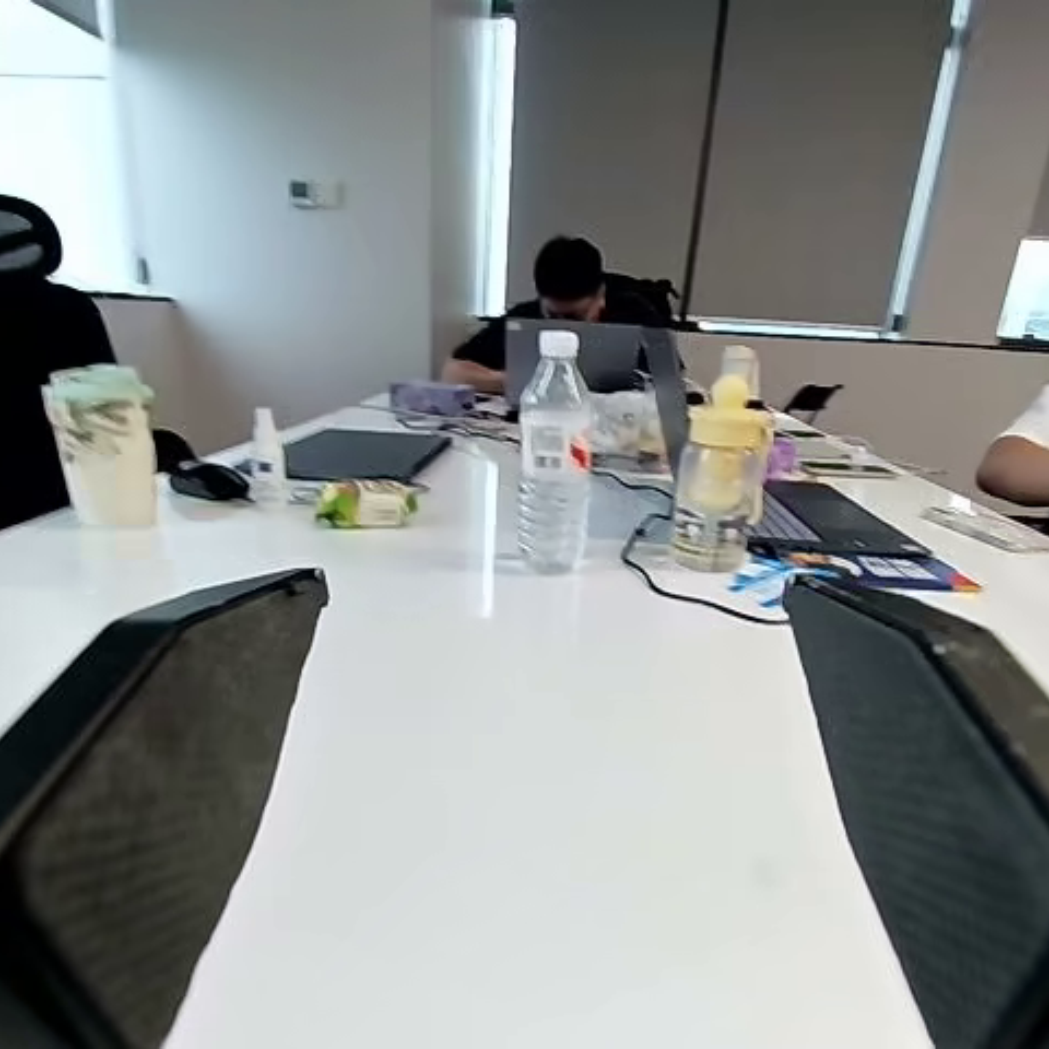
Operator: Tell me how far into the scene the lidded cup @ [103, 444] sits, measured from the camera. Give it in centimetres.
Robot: The camera is 65.0 centimetres from the lidded cup @ [103, 444].
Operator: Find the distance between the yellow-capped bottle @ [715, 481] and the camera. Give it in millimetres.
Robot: Roughly 665 millimetres from the viewpoint.
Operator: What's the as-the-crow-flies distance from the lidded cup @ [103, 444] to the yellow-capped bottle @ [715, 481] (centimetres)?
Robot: The distance is about 60.5 centimetres.
